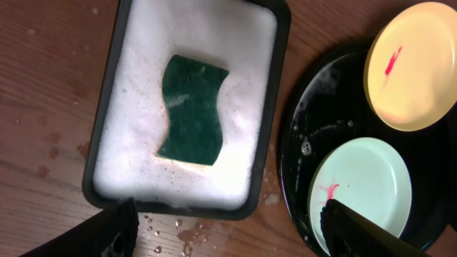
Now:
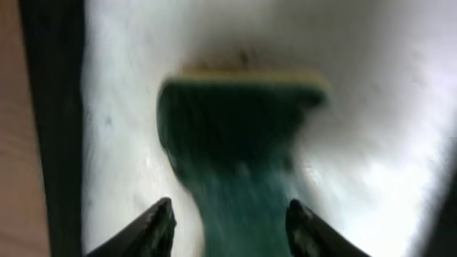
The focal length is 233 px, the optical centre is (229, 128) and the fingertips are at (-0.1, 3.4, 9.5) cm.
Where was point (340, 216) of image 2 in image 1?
[226, 136]
